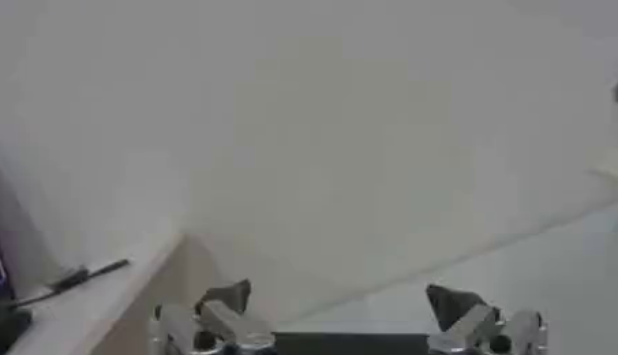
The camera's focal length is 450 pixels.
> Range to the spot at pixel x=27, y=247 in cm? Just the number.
70.6
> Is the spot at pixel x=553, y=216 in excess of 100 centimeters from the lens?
No.
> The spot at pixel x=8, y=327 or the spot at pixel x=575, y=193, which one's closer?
spot at pixel x=8, y=327
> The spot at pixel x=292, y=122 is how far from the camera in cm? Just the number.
62.2
